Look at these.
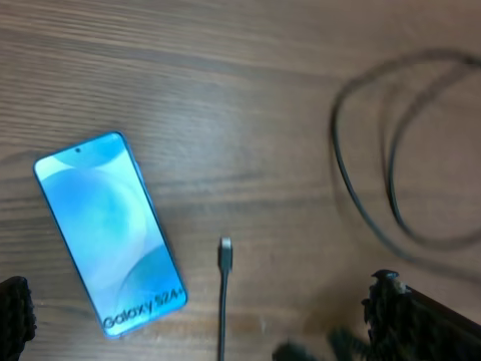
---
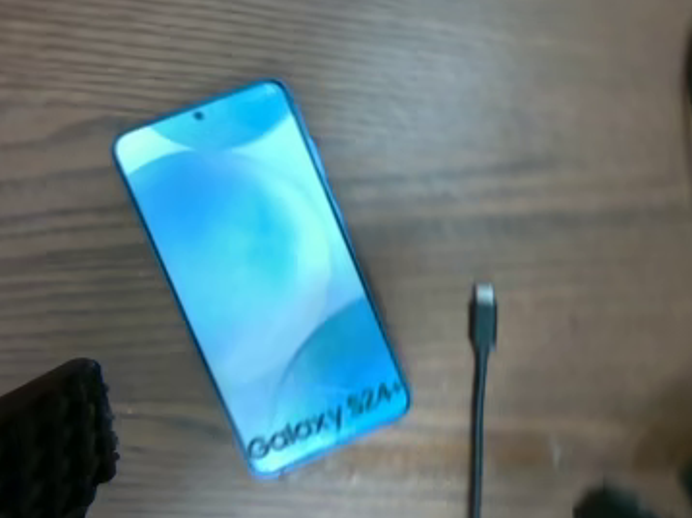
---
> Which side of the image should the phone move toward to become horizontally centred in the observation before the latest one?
Right.
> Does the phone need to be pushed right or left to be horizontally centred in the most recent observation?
Right.
